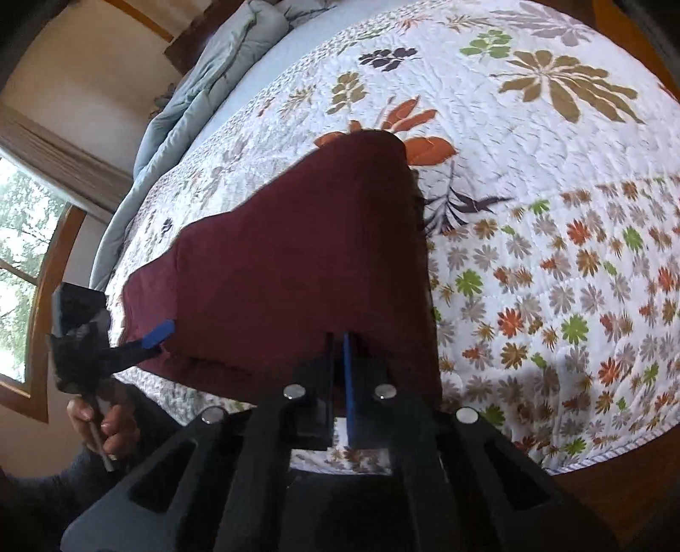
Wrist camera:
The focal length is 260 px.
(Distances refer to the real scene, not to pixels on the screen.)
Question: Distance, the spot at pixel (290, 412) to the spot at pixel (432, 122)?
Answer: 0.220 metres

Question: Estimate the extra distance from the camera to the spot at pixel (139, 245) compared with the spot at pixel (504, 236).
Answer: 0.554 metres

Question: please estimate depth for the spot at pixel (319, 406)
Answer: 0.075 metres

Question: What's the range from the camera to the spot at pixel (500, 266)?
Answer: 0.118 metres

Question: Please tell me the depth of the spot at pixel (154, 101) as seen from the camera.
Answer: 1.229 metres

